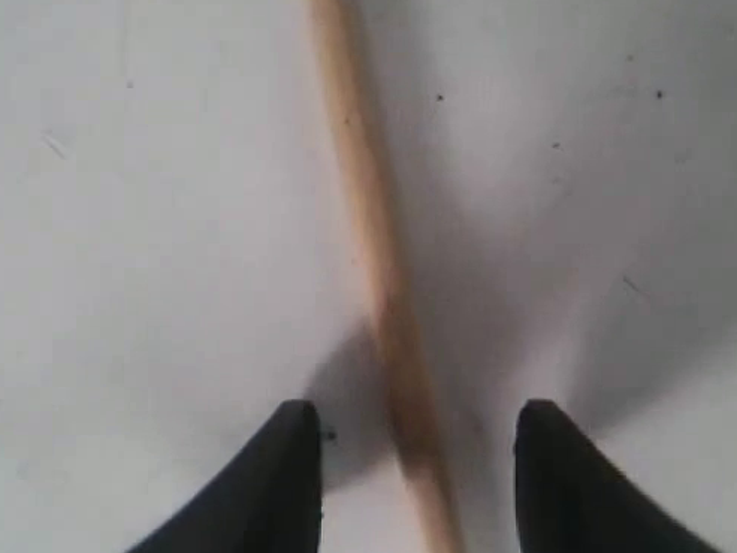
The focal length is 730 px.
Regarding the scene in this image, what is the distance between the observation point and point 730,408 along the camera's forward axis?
0.129 meters

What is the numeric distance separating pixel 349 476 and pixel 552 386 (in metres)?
0.038

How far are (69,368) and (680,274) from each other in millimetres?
102

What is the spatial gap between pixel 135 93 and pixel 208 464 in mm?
60

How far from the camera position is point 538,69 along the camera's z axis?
11.8 centimetres

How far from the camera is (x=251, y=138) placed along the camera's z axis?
4.59 inches

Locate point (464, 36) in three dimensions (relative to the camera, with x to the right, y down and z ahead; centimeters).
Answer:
(1.5, -3.8, 11.6)

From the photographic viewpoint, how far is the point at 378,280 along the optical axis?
0.396 feet

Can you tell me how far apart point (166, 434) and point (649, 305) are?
3.30 inches

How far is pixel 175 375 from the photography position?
0.122 meters

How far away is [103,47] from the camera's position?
0.372 feet

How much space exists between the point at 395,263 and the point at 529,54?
4.0cm

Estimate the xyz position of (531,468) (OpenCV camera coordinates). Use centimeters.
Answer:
(2.3, 2.7, 10.5)

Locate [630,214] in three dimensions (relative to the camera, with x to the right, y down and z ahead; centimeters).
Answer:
(4.4, -1.0, 12.2)

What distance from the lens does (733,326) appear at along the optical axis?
0.416 ft

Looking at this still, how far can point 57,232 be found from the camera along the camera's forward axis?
117 millimetres

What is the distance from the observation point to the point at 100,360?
120 millimetres
